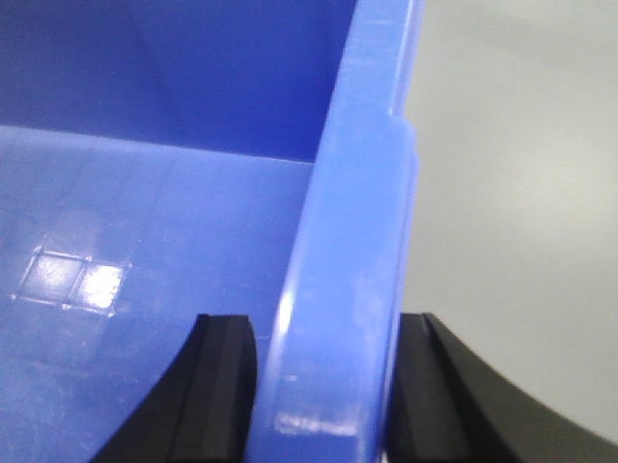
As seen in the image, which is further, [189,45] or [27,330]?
[27,330]

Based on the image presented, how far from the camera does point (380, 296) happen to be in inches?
3.53

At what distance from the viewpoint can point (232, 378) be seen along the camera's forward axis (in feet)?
0.289

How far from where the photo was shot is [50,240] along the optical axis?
30.2 cm

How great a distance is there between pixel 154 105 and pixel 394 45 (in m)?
0.185

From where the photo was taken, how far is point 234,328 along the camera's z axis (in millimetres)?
103

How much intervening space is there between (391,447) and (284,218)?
0.220m

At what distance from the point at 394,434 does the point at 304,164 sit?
0.243 m

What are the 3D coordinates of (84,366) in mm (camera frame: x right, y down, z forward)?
(-123, 83, 265)

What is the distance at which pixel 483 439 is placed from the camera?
0.072 metres

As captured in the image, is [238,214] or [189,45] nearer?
[189,45]

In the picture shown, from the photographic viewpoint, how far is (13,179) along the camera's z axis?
12.86 inches

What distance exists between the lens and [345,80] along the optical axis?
0.115m

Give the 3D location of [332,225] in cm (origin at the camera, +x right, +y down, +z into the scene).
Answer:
(0.5, 0.2, 9.8)

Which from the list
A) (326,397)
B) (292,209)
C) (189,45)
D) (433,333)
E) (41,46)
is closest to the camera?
(326,397)

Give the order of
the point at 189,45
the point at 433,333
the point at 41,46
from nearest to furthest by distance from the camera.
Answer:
the point at 433,333
the point at 189,45
the point at 41,46

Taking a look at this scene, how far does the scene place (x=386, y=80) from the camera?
0.116 meters

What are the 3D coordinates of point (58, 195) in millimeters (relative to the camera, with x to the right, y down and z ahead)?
(-168, -14, 322)

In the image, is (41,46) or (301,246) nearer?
(301,246)

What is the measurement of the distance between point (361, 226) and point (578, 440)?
50 millimetres

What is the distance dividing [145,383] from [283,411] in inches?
7.84

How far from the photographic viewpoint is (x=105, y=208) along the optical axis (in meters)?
0.300

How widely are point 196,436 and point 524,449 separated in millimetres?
47
